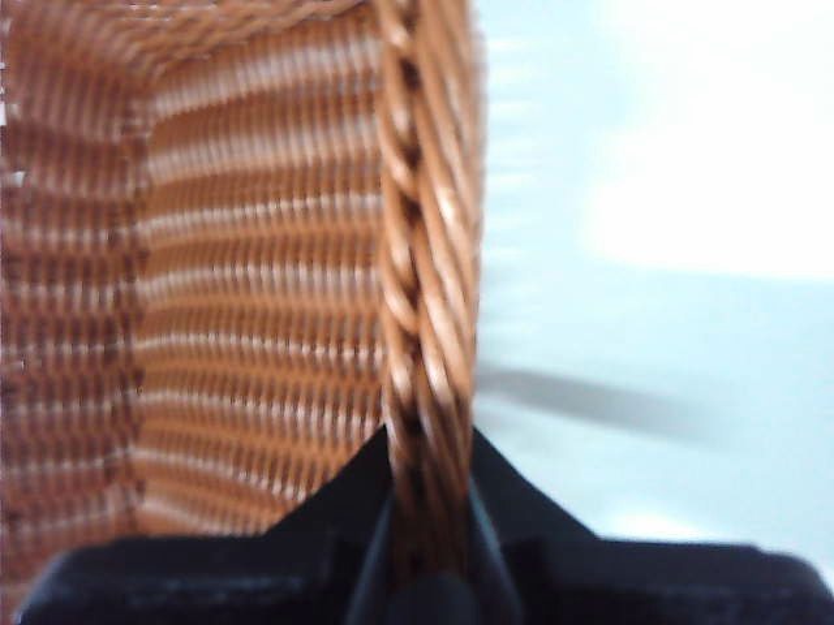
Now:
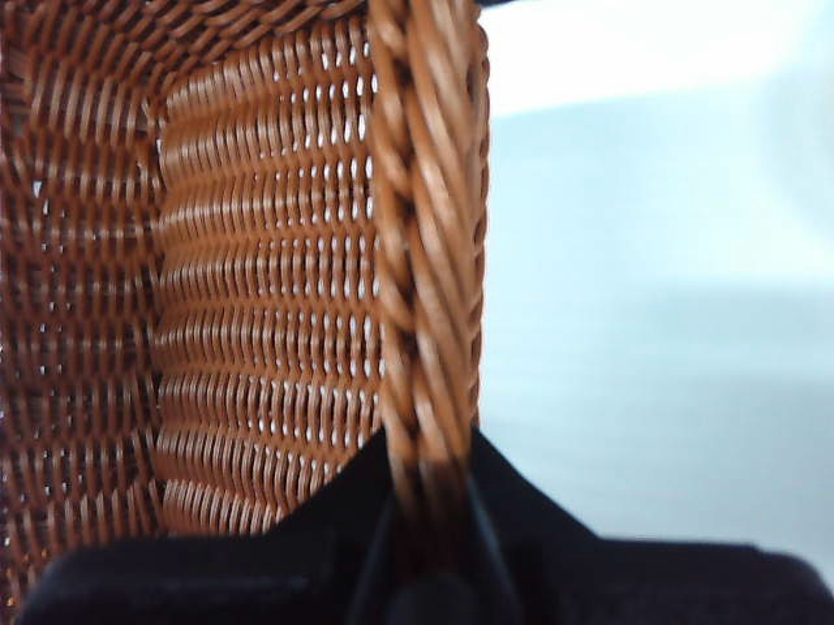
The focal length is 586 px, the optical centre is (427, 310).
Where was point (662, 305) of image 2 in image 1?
[680, 72]
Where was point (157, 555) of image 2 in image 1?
on the gripper
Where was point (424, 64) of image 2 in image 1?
moved
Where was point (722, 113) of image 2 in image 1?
out of view
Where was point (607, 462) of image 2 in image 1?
[574, 348]
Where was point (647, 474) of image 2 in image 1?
[635, 366]
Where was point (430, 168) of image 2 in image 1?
moved
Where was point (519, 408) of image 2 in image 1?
hidden
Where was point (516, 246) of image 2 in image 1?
out of view
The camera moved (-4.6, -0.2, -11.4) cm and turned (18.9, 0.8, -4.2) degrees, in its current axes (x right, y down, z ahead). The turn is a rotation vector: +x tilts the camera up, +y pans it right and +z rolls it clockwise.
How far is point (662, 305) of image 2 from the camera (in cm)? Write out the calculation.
In image 1: (680, 72)
Lens distortion: small
Without the rotation = (680, 72) rotated by (-18.9, -0.8, 4.2) degrees = (662, 295)
Parallax in y = 295 - 305 = -10 px
Pixels from centre = 295 - 310 = -15 px
Depth = (focal length × move down - pixels from centre × move ahead) / parallax = (586 × (-0.2) - (-15) × (-11.4)) / (-10) = (-117.2 - 171) / (-10) = -288.2 / (-10) = 28.8 cm
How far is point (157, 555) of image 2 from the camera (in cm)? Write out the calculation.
In image 1: it moves with the camera, so can't triangulate
Depth by eye ≈ 5.6 cm
